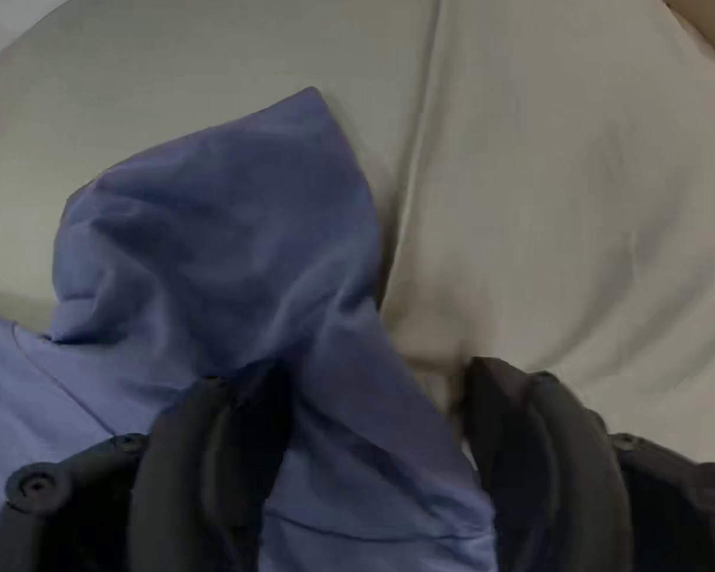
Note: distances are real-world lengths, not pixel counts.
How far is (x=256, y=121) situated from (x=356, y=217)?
0.226 ft

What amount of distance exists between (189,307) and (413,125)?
12.3 cm

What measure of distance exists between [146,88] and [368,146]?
0.522 feet

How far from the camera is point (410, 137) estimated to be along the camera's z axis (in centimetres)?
12.9

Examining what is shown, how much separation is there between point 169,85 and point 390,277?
0.179 m

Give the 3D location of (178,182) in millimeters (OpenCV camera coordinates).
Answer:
(-81, -43, 130)

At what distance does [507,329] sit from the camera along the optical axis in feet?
0.344

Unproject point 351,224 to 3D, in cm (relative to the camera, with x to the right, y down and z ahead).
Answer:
(-0.2, -2.3, 12.2)

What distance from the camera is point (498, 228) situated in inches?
4.51

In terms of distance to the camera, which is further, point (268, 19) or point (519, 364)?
point (268, 19)

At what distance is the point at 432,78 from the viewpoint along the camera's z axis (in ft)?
0.454

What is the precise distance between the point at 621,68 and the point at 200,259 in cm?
26.6

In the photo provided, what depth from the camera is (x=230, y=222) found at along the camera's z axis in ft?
0.437

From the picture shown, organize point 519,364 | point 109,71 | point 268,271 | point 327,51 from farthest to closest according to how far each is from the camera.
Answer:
point 109,71, point 327,51, point 268,271, point 519,364

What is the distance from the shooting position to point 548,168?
120mm

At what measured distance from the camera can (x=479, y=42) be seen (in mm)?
145

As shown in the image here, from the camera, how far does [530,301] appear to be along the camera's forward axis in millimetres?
107

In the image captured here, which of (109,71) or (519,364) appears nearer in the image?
(519,364)

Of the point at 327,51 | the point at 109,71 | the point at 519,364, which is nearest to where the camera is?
the point at 519,364

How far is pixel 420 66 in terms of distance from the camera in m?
0.142

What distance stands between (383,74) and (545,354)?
14.5cm

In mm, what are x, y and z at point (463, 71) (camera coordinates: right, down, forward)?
(54, -108, 139)

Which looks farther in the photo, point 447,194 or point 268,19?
point 268,19
